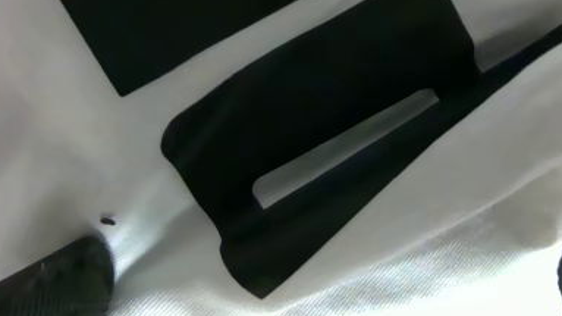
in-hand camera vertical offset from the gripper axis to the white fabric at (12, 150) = Up by 1 inch
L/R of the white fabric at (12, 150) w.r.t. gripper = Left
